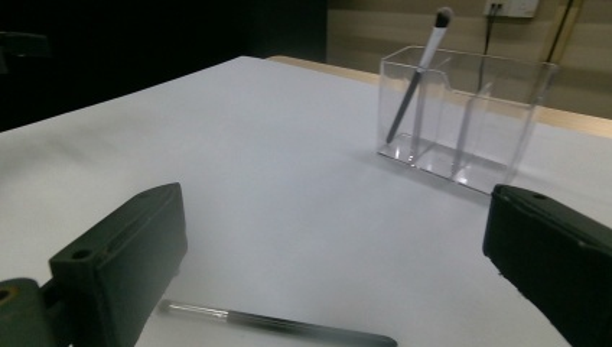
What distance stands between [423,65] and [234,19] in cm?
104.0

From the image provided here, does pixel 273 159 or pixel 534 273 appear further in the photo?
pixel 273 159

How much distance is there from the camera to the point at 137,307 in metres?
0.065

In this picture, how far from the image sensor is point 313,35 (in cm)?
140.6

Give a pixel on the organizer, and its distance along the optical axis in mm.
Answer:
(468, 119), 254 mm

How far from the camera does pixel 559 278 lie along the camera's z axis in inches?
2.65

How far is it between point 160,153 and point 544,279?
0.387 metres

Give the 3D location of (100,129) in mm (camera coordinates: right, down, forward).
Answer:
(-294, -62, 446)

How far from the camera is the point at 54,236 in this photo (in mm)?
274

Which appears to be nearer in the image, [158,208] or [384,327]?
[158,208]

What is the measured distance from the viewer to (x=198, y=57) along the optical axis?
1.070m

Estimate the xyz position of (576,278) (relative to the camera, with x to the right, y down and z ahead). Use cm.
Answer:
(5.5, 2.2, 6.4)

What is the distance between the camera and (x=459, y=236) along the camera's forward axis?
9.44 inches

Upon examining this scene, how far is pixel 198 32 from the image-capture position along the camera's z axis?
1038 millimetres

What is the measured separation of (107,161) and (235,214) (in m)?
0.204

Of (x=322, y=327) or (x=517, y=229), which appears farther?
(x=322, y=327)

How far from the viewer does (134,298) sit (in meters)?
0.064

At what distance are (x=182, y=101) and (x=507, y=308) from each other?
49.7 centimetres
